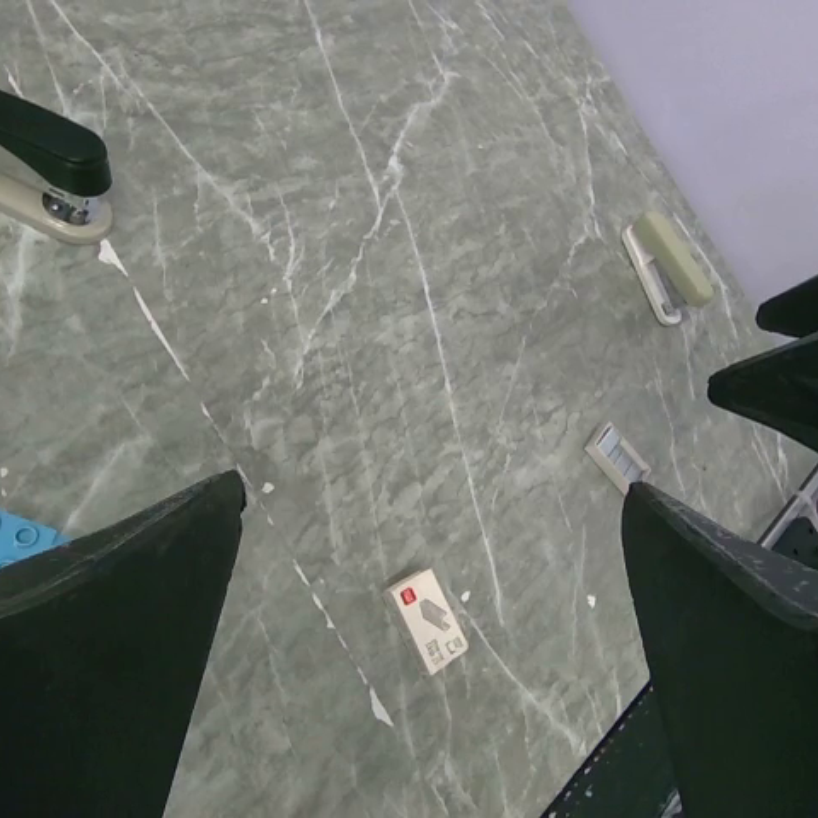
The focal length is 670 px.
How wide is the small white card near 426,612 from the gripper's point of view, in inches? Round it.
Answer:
1
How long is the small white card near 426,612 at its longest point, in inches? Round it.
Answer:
2
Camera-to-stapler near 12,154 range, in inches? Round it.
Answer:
13
